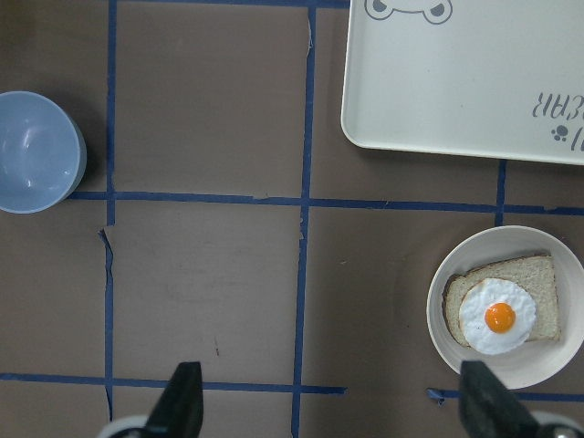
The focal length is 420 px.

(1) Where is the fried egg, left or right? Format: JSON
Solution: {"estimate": "right"}
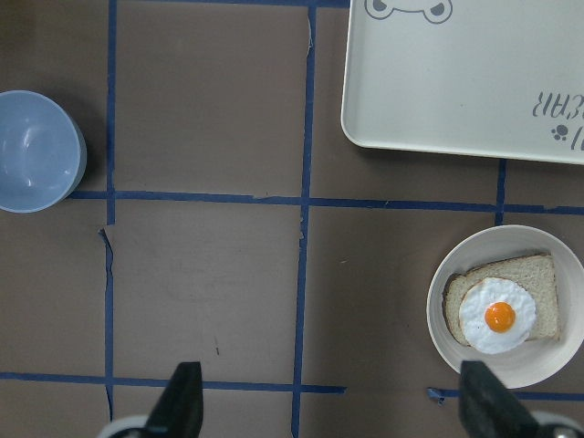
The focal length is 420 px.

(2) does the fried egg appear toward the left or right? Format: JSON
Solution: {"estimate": "right"}
